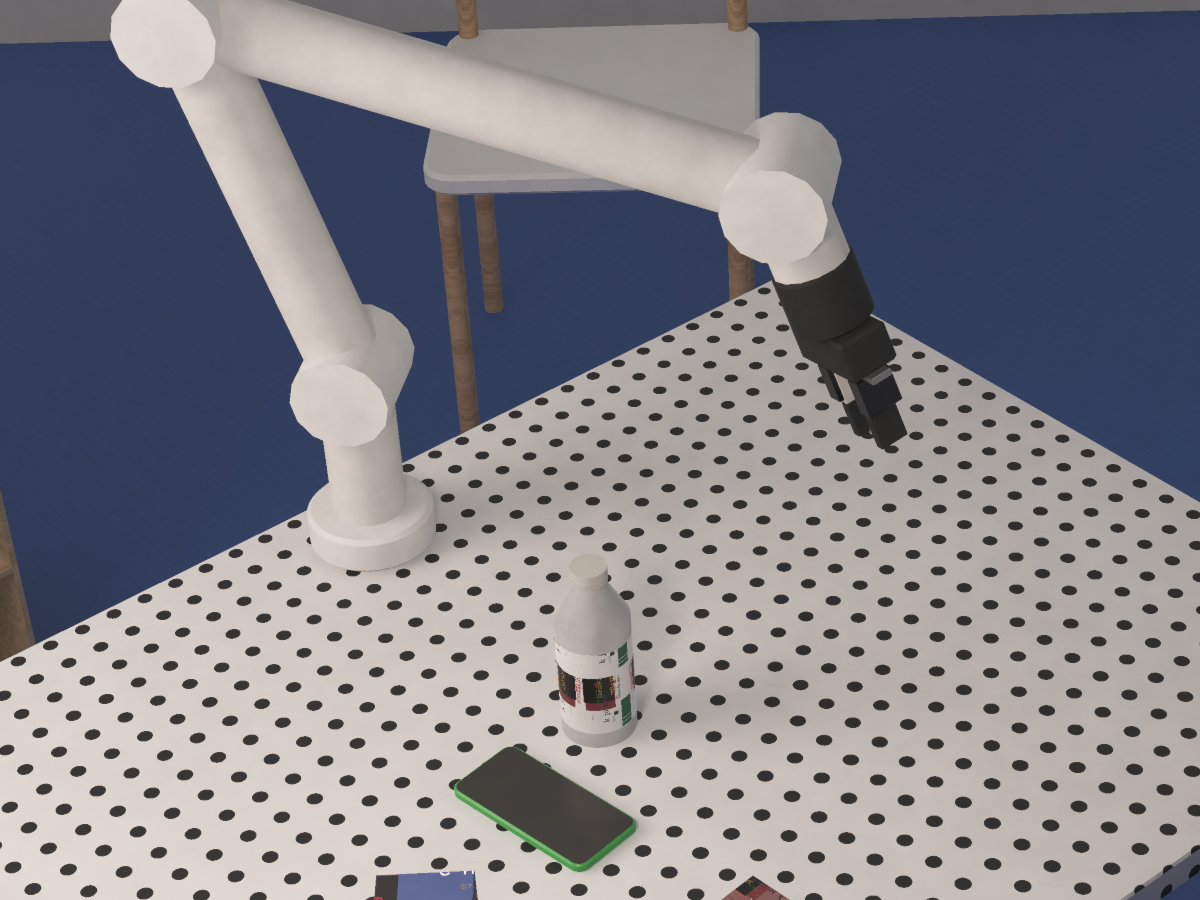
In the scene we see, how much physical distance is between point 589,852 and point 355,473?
446 millimetres

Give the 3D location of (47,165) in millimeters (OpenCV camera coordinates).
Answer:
(-924, -476, 4564)

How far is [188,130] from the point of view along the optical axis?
4636 millimetres

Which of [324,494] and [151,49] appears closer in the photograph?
[151,49]

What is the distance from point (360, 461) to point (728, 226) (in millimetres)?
415

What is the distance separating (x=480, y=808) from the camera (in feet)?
7.005

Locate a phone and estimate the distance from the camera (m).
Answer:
(545, 808), 2.129 m

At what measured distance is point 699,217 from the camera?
4312mm

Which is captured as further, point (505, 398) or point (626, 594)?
point (505, 398)

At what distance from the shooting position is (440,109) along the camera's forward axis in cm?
213.6

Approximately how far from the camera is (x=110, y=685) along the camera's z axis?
2.291 metres

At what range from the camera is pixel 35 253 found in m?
4.335

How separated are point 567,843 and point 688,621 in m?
0.289

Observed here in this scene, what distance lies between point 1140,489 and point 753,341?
0.426 m

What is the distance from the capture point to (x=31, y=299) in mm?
4224

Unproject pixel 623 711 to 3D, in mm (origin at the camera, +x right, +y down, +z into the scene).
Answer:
(19, 209, 2182)

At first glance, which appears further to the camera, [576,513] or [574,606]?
[576,513]

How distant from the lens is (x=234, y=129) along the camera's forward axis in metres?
2.179
